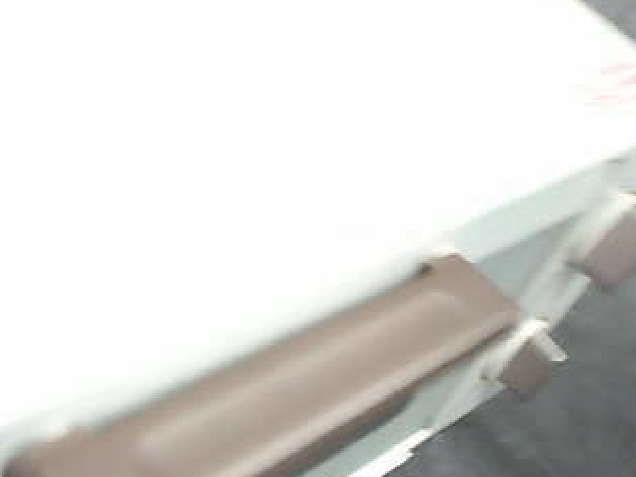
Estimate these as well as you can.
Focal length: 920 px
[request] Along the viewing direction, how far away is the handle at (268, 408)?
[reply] about 19.8 centimeters
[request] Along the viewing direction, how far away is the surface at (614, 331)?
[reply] about 56.5 centimeters
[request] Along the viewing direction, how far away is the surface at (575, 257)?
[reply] about 35.0 centimeters
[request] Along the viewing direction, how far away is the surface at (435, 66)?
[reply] about 29.4 centimeters
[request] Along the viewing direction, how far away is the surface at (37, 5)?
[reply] about 25.2 centimeters
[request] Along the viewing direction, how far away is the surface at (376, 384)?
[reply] about 21.2 centimeters
